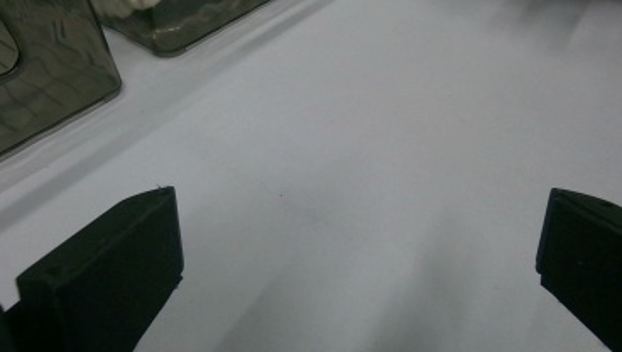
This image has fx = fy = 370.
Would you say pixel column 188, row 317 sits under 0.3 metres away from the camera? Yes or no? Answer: yes
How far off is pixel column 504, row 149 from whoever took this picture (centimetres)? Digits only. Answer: 18.0
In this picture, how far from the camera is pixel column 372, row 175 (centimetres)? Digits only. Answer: 16.4
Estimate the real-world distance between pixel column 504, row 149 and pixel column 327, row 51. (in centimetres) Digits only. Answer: 11.5
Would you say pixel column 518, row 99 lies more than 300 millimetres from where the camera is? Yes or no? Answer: no
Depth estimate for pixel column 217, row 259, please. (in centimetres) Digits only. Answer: 13.5
